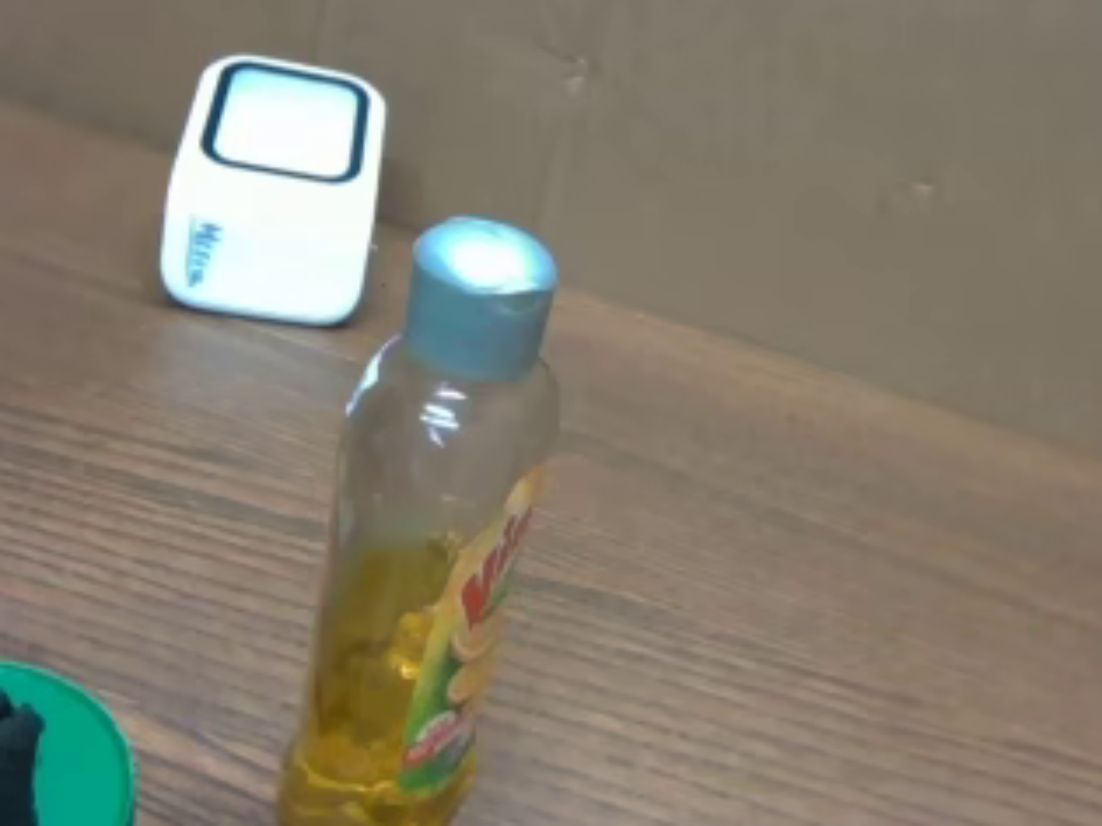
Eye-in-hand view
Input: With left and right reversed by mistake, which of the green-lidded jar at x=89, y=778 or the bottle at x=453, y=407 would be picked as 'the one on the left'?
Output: the bottle
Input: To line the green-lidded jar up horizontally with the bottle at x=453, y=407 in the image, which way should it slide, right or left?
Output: right
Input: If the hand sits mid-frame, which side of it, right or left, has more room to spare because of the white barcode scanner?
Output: right
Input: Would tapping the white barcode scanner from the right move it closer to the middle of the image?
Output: no
